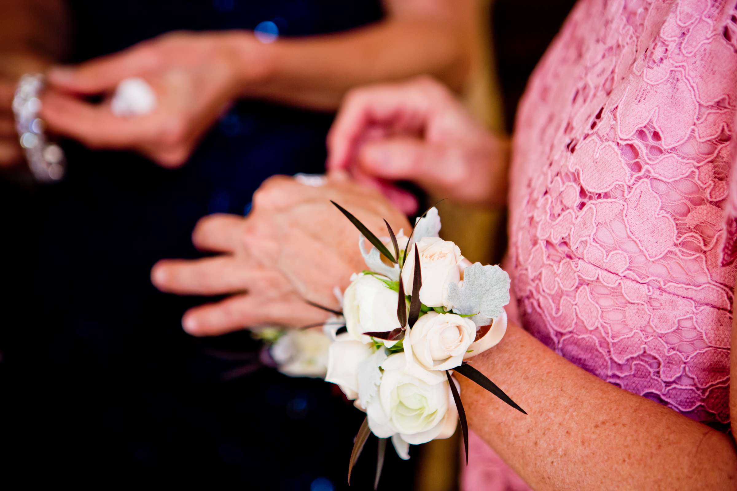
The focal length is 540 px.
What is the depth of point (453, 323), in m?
0.260
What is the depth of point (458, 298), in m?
0.262
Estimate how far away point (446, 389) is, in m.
0.283
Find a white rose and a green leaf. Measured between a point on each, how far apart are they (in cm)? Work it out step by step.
White rose: at (411, 405), depth ≈ 27.3 cm
Green leaf: at (460, 412), depth ≈ 27.0 cm
Gap across the image ≈ 2.5 cm
Depth gap = 27.3 − 27.0 = 0.3 cm
Distance = √(gap across the image² + depth gap²) = √(2.5² + 0.3²) = 2.5 cm
